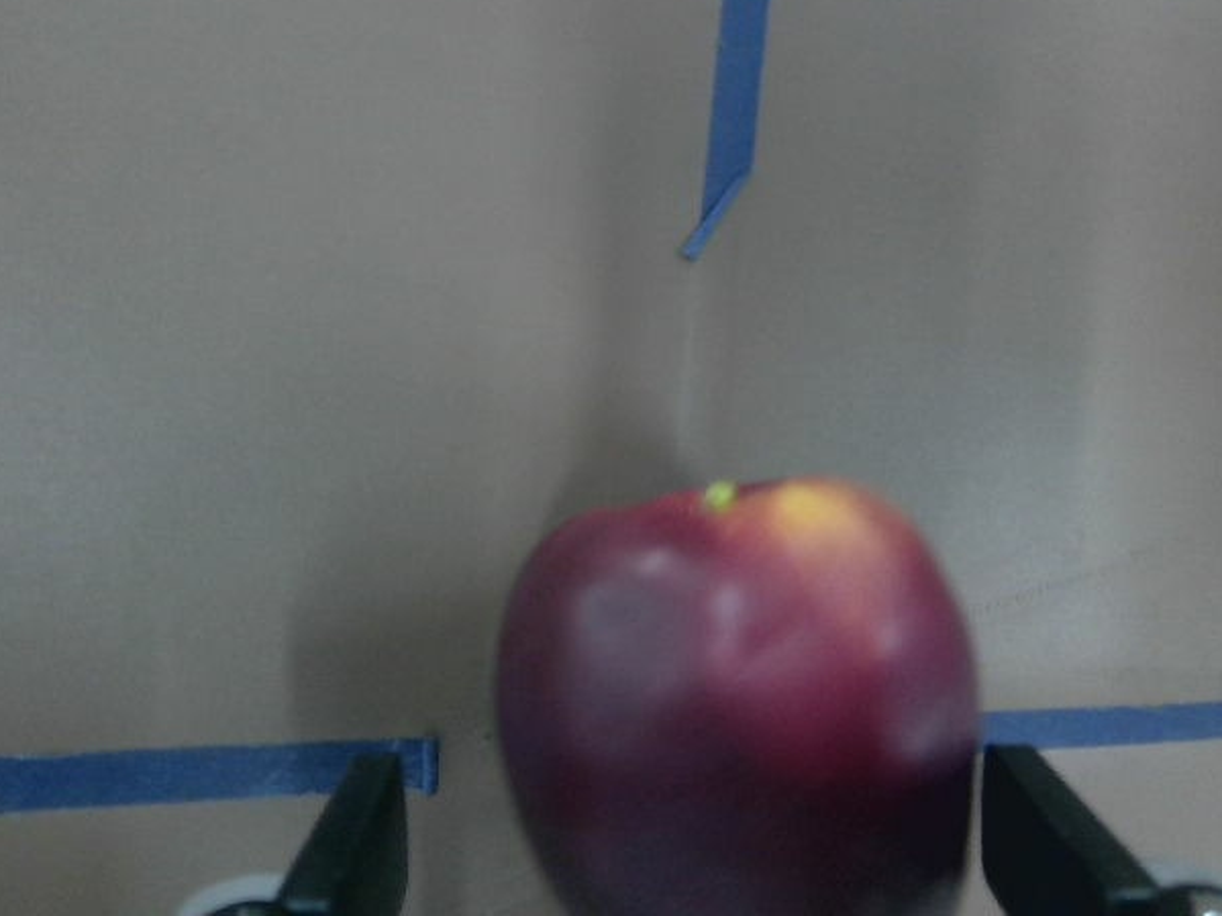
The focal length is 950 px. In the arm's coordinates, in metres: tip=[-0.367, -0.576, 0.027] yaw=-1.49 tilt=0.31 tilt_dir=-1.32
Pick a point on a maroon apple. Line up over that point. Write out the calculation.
Maroon apple: at (741, 700)
Going straight down, the gripper lands at: (686, 769)
Offset right in the picture: about 0.006 m
Offset up in the picture: about 0.014 m
Picture right, in the arm's axes = (cos(yaw), sin(yaw)) = (cos(-1.49), sin(-1.49)) = (0.081, -0.997)
Picture up, in the arm's axes = (-sin(yaw), cos(yaw)) = (0.997, 0.081)
Move = offset right * picture right + offset up * picture up = 0.006 * (0.081, -0.997) + 0.014 * (0.997, 0.081) = (0.014, -0.005) m
Goal = tip + move = (-0.367, -0.576) + (0.014, -0.005) = (-0.353, -0.581) m
Distance to move = sqrt(0.014^2 + (-0.005)^2) = 0.015 m
Lined up before moving (within 0.02 m)? 0.015 < 0.02, so yes
